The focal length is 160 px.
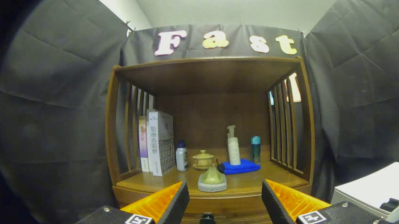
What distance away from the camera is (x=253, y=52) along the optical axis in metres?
1.262

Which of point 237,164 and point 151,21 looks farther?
point 151,21

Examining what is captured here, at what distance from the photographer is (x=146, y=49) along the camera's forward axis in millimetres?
1316

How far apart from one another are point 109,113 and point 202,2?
236.4 centimetres

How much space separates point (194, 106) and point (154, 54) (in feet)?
3.017

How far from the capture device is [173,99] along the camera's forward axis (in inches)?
29.22

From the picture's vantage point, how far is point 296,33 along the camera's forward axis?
130.5 centimetres

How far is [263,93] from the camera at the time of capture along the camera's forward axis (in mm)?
698

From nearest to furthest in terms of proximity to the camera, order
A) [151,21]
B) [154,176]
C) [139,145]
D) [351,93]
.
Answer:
[154,176] < [139,145] < [351,93] < [151,21]

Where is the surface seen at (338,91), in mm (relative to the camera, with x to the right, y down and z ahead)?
(994, -186, 798)

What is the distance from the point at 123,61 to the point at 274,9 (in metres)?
2.135

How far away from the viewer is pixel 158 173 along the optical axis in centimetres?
48.4

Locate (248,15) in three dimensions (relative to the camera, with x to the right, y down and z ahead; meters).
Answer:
(0.643, -1.638, 1.823)

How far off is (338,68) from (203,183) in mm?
1270

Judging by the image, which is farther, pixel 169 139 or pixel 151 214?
pixel 169 139

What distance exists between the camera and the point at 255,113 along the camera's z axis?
0.689 meters

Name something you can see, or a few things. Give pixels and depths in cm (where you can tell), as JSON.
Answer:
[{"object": "folded blue cloth", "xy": [239, 167], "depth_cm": 50.5}, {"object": "wooden countertop", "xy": [146, 180], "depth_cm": 43.3}, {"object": "white box", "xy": [383, 191]}, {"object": "teal bottle", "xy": [255, 149], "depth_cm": 56.9}, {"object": "white pump bottle", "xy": [234, 148], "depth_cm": 58.8}, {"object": "tan lidded ceramic cup", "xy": [203, 160], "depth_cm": 55.8}]

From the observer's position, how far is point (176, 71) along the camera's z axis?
46.6cm
